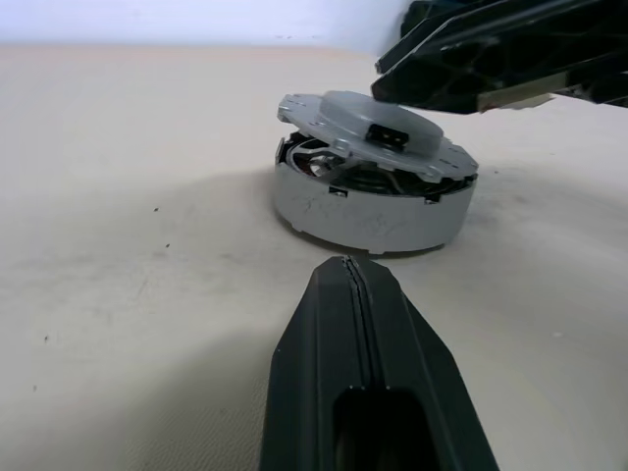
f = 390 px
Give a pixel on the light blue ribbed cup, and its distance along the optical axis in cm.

I can't tell, because I don't see any light blue ribbed cup.

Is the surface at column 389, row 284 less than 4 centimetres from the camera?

nope

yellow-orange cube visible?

nope

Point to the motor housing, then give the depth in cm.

column 368, row 211, 13 centimetres

